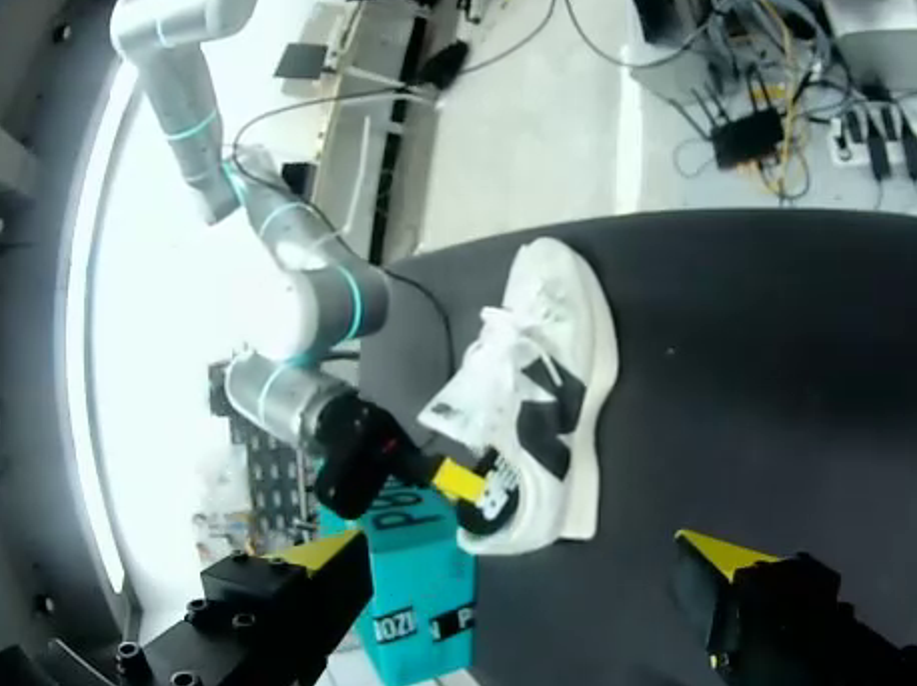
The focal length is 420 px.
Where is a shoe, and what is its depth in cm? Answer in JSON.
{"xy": [523, 401], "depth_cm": 34.3}
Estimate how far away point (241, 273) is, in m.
2.524
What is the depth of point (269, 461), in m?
2.544
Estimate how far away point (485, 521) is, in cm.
34.7
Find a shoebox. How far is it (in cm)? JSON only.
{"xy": [415, 625], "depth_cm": 52.2}
